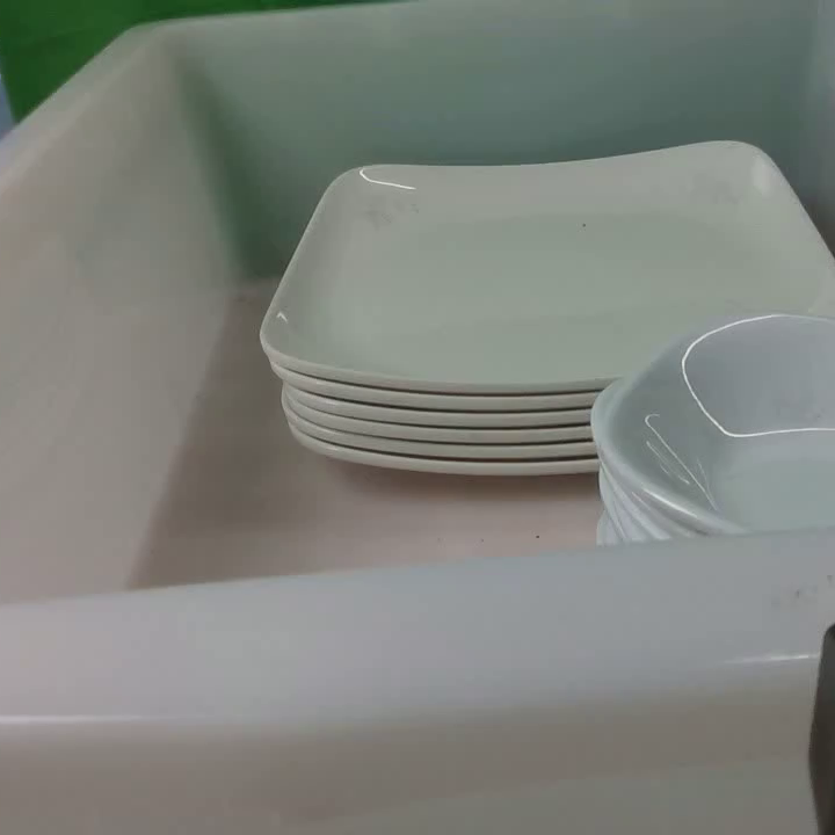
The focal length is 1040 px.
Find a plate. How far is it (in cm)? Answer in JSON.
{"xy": [494, 280], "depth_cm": 49.2}
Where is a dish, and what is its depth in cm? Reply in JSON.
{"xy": [804, 421], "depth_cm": 30.8}
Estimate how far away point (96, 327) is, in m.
0.398
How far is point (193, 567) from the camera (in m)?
0.395
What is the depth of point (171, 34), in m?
0.552
